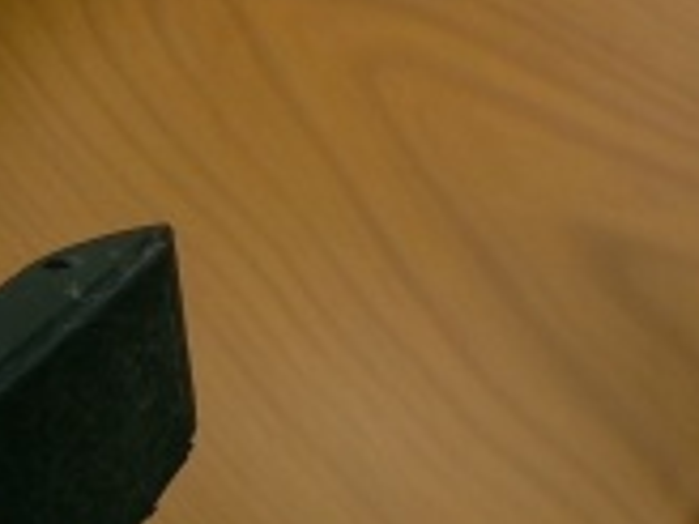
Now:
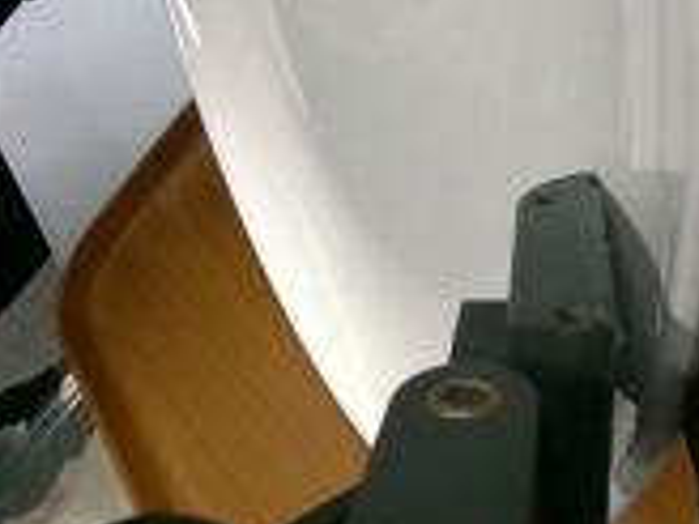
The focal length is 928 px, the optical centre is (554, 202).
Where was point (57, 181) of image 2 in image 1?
out of view
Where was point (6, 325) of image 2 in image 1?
out of view
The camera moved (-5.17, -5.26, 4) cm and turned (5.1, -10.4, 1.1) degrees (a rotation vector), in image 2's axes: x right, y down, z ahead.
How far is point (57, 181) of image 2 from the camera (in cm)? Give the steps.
Same point in image 1: out of view, so can't triangulate
Depth ~ 40.6 cm
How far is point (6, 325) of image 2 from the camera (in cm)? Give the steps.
Same point in image 1: out of view, so can't triangulate
Depth ~ 168.6 cm
